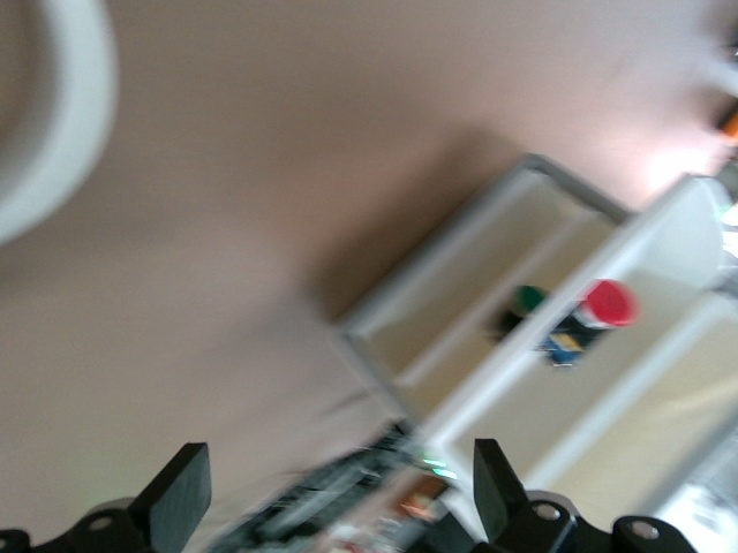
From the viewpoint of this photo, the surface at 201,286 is 287 millimetres away.
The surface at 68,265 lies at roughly 218 millimetres from the camera.
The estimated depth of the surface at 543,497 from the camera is 116 millimetres.
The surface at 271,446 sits 553 millimetres from the camera.
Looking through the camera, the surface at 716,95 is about 759 millimetres away.
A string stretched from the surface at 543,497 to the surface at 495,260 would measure 375 millimetres.
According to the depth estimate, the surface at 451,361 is 426 millimetres from the camera.
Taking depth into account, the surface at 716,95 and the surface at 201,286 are 903 millimetres apart.
